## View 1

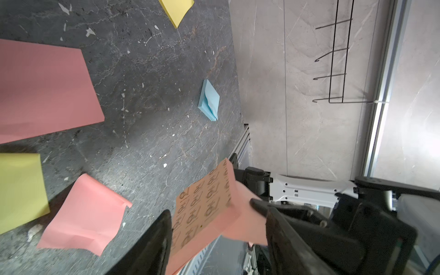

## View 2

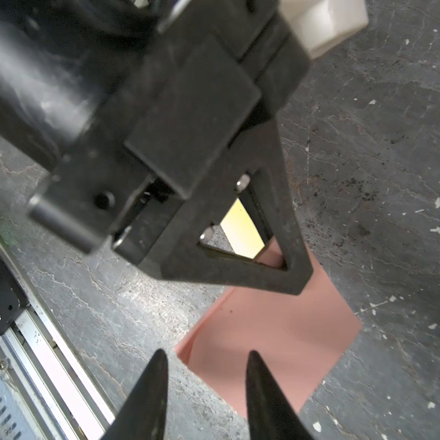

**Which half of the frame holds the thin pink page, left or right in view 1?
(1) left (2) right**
1

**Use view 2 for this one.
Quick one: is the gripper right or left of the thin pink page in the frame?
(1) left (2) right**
1

